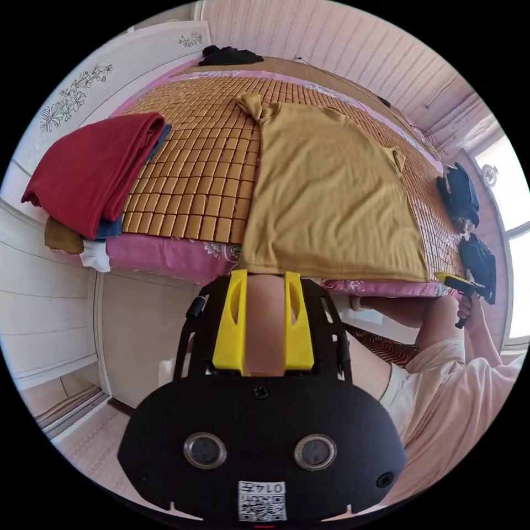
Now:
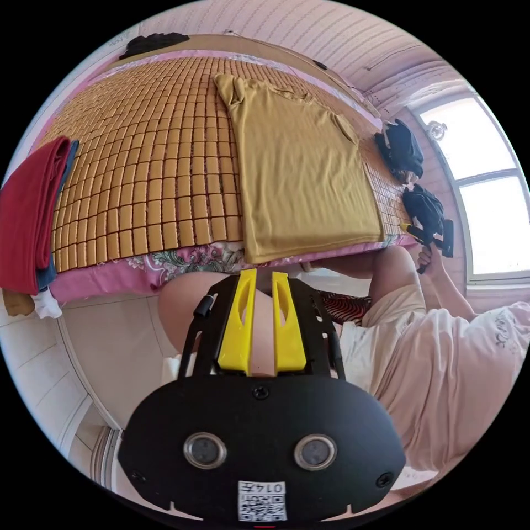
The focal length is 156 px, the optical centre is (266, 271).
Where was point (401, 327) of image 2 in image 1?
[443, 374]
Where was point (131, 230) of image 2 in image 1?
[215, 216]
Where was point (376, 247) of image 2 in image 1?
[431, 294]
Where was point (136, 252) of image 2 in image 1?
[215, 237]
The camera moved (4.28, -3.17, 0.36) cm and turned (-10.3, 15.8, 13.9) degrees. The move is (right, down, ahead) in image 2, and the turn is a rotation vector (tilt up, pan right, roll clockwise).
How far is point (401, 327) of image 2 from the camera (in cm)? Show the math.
In image 1: (443, 374)
Lens distortion: too large to triangulate
Depth ~ 23.0 cm
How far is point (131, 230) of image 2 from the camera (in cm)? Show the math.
In image 1: (215, 216)
Lens distortion: too large to triangulate
Depth ~ 17.3 cm
